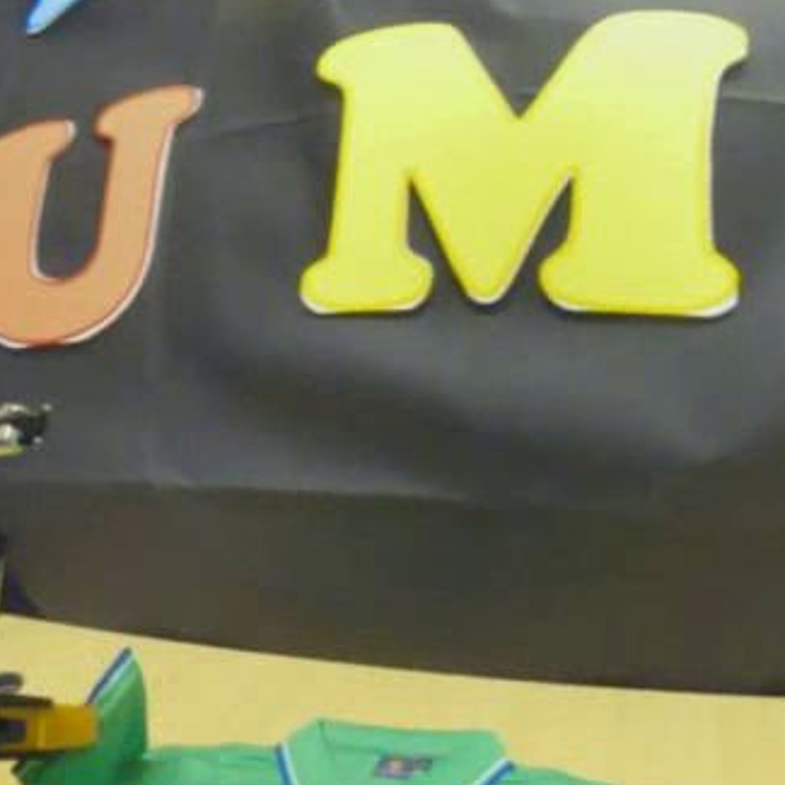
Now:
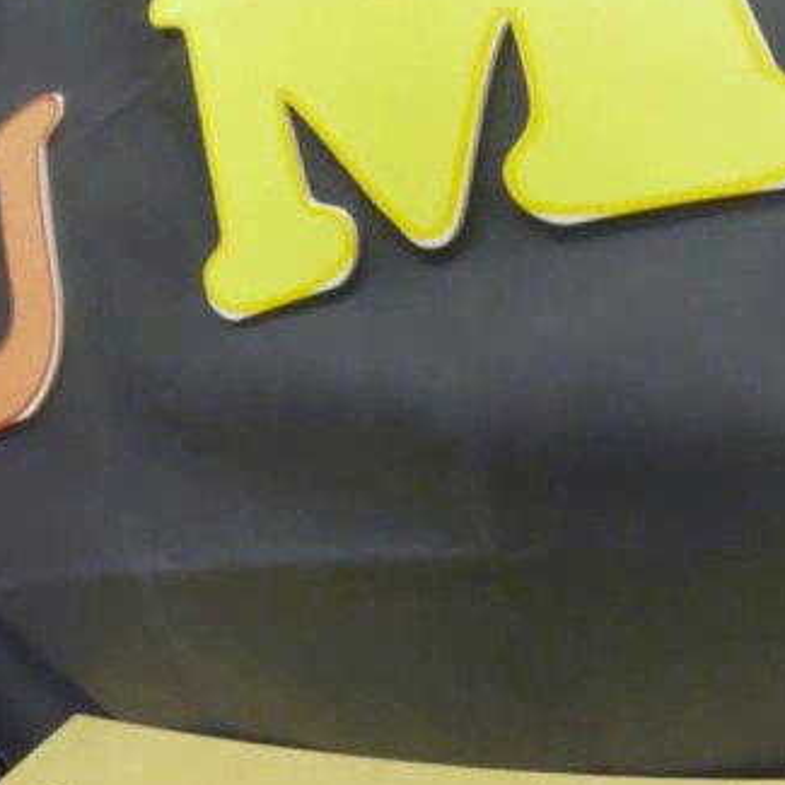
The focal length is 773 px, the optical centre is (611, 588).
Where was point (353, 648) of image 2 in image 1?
[327, 563]
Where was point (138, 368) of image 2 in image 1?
[213, 329]
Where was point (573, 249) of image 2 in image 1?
[568, 323]
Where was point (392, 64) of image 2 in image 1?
[493, 178]
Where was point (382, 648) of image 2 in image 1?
[352, 564]
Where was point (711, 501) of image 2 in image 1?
[611, 484]
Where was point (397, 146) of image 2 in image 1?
[479, 234]
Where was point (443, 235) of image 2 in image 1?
[491, 298]
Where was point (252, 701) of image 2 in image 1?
[212, 606]
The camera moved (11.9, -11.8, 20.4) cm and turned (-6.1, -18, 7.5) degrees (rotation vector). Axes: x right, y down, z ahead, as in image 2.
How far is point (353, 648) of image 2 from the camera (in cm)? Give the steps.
In image 1: (327, 563)
Lens distortion: too large to triangulate
Depth by eye ≈ 46.7 cm
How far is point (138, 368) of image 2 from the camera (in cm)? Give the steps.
In image 1: (213, 329)
Lens distortion: too large to triangulate
Depth by eye ≈ 40.6 cm
